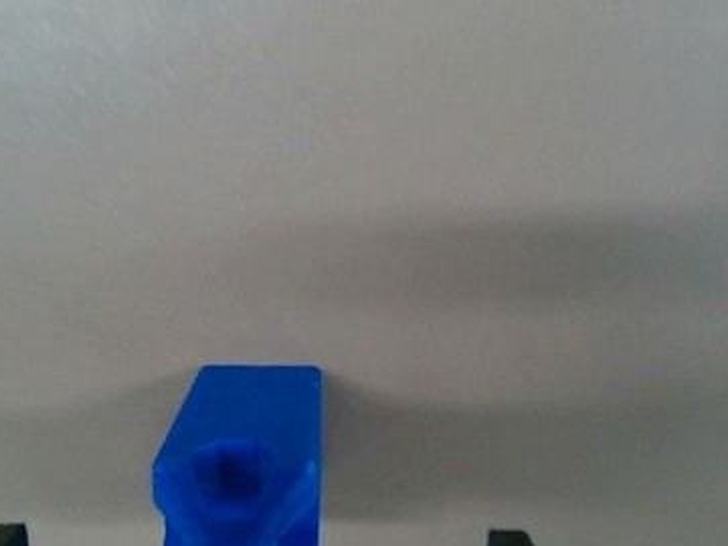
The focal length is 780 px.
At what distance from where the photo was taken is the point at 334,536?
305 millimetres

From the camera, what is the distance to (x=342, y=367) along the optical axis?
0.290 meters

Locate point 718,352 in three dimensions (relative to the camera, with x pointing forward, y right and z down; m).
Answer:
(0.294, 0.131, 0.029)

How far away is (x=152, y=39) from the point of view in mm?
262

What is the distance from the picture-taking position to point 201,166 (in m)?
0.272

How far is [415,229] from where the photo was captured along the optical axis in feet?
0.919

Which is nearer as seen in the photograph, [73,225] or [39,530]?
[73,225]

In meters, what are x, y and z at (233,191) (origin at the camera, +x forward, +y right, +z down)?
(0.274, -0.046, -0.029)

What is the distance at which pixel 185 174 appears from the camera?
27.3 cm

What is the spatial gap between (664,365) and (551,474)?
5.9cm

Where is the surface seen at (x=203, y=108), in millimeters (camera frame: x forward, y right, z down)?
(268, -56, -57)

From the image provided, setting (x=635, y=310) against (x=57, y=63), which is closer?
(x=57, y=63)

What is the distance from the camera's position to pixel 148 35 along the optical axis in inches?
10.31

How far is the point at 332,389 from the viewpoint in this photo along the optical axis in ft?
0.958

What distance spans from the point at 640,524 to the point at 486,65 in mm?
185

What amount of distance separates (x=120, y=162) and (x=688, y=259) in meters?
0.206

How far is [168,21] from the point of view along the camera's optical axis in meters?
0.261

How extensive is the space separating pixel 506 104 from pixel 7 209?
181 millimetres

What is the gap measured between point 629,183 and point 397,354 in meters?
0.103

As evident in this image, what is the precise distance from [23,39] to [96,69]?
27mm
